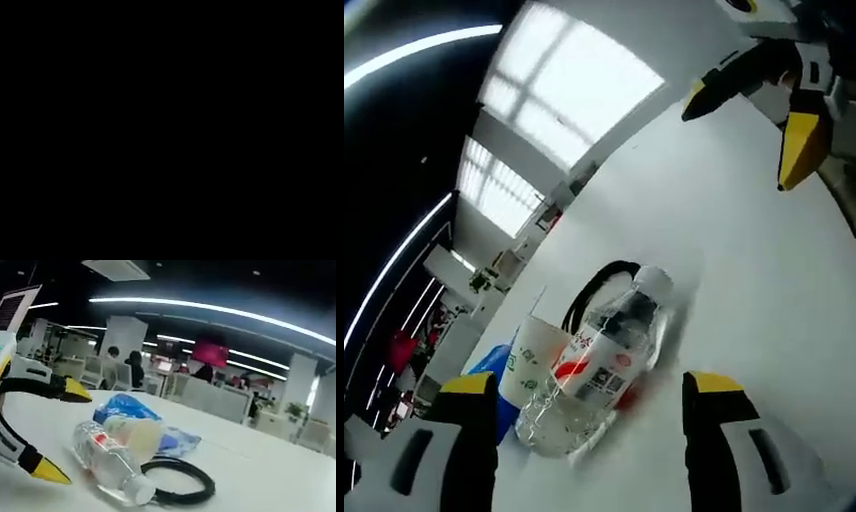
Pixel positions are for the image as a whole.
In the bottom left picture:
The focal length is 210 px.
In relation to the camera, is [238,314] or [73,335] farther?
[73,335]

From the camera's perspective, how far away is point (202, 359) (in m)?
3.67

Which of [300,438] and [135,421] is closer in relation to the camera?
[135,421]

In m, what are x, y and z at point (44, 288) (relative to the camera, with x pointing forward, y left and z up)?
(4.666, 3.314, 2.822)

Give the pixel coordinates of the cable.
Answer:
(176, 479)

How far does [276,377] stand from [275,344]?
910 millimetres

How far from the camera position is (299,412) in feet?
10.41

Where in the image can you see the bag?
[136, 416]

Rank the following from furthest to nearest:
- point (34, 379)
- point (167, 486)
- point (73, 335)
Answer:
point (73, 335), point (167, 486), point (34, 379)

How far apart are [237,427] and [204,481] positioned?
76.8 centimetres

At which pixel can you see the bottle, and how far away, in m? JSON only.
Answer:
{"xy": [108, 464], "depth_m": 0.254}

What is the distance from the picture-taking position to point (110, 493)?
240 millimetres

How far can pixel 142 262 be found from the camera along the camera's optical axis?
3.40 metres

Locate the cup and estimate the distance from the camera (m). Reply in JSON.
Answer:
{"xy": [133, 435], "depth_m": 0.314}

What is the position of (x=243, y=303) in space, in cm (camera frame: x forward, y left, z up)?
(385.1, -145.7, 170.1)

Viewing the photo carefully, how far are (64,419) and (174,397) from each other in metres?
2.31

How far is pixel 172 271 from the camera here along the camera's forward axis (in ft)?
11.58

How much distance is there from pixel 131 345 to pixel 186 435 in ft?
17.69

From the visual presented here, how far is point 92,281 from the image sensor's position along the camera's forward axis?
4463mm

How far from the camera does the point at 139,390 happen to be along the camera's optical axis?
360.3 centimetres

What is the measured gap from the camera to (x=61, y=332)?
5469 mm
